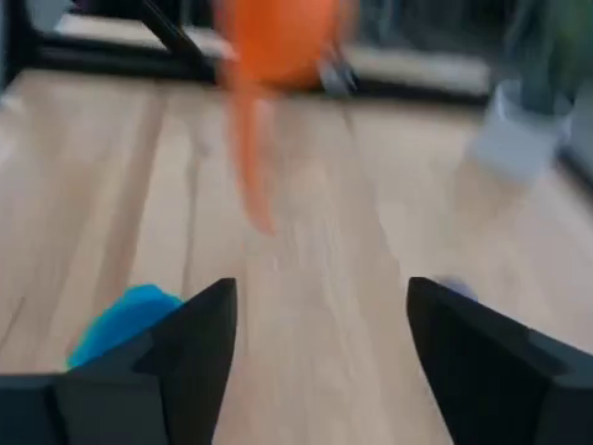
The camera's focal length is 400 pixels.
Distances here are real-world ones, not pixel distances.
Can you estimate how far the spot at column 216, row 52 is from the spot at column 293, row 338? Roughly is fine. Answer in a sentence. Taking depth into account, the spot at column 293, row 338 and the spot at column 216, row 52 are 0.41 m apart.
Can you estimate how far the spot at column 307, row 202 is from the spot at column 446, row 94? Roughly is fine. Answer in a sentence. Taking depth into account, the spot at column 446, row 94 and the spot at column 307, row 202 are 0.33 m apart.
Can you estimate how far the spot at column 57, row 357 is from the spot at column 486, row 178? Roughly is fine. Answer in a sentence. Taking depth into account, the spot at column 486, row 178 and the spot at column 57, row 357 are 0.46 m apart.
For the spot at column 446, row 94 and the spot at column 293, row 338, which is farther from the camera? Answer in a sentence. Between the spot at column 446, row 94 and the spot at column 293, row 338, the object deeper in the scene is the spot at column 446, row 94.
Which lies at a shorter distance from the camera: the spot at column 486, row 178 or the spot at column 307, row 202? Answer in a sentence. Comparing the spot at column 486, row 178 with the spot at column 307, row 202, the nearer to the camera is the spot at column 307, row 202.
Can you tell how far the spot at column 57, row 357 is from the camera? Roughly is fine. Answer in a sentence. Along the camera's viewing axis, the spot at column 57, row 357 is 0.26 m out.
